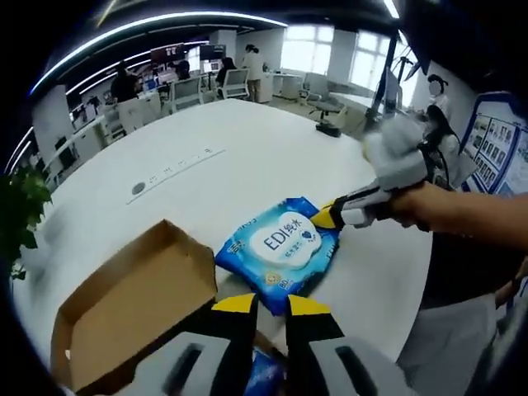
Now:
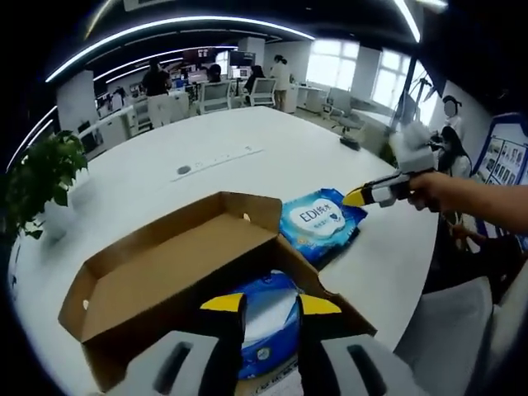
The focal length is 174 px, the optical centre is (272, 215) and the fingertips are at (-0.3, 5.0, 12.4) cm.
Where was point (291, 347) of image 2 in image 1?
out of view
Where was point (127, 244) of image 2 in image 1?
[88, 289]
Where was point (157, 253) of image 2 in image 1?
[116, 296]
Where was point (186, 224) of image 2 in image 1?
[136, 262]
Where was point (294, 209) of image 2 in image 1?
[255, 233]
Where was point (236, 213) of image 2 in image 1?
[183, 247]
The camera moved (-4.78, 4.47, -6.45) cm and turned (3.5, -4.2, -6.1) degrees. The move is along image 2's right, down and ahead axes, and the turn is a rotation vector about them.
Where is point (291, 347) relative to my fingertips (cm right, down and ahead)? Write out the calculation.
In image 1: out of view, so can't triangulate
Depth ≈ 14.5 cm
Right of the camera ≈ 2.1 cm
Down from the camera ≈ 14.0 cm
From the fingertips = (right, down, depth) - fingertips = (2.1, 14.0, 14.5) - (-0.3, 5.0, 12.4) = (2.4, 9.0, 2.1) cm
Between the fingers? no
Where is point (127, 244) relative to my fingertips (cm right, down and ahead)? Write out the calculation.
In image 1: (88, 289)
Lens distortion: too large to triangulate
Depth ≈ 20.6 cm
Right of the camera ≈ -23.4 cm
Down from the camera ≈ 4.7 cm
From the fingertips = (right, down, depth) - fingertips = (-23.4, 4.7, 20.6) - (-0.3, 5.0, 12.4) = (-23.1, -0.3, 8.2) cm
Between the fingers? no
